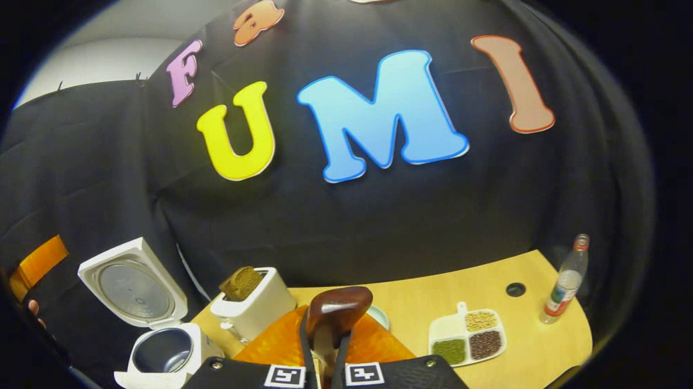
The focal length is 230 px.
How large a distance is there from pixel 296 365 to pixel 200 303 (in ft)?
3.160

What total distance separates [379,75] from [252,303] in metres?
0.647

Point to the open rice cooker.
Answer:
(164, 351)

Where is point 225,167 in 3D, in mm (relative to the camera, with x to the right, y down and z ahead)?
(-373, -101, 617)

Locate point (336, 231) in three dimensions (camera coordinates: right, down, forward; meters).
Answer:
(-0.025, 0.110, 0.575)

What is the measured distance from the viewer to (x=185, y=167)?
0.643 metres

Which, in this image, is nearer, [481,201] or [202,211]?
[481,201]

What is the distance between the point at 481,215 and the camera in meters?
0.460

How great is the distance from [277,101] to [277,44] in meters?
0.220

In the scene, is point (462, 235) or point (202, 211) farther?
point (202, 211)

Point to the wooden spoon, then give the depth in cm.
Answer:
(335,310), 8.2 cm

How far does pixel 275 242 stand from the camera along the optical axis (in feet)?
2.081

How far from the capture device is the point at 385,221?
0.532 meters

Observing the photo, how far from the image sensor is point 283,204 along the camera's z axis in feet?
1.956

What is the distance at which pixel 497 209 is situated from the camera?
44.4 cm

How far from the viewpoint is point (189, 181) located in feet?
2.138

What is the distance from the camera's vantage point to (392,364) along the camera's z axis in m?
0.061

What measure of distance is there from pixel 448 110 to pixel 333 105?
0.260 meters
